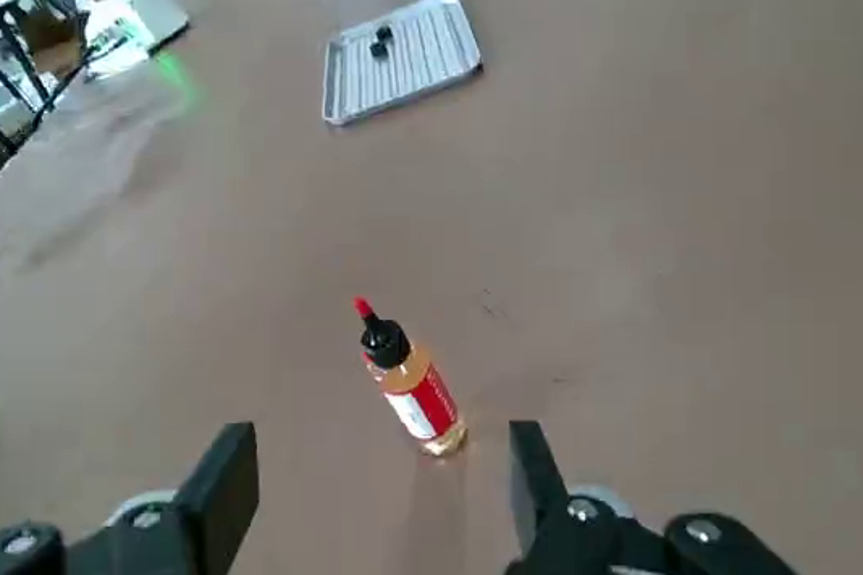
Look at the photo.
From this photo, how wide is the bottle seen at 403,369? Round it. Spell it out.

three centimetres

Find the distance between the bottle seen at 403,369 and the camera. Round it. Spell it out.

thirty-three centimetres

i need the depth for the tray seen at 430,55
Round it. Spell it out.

seventy-eight centimetres

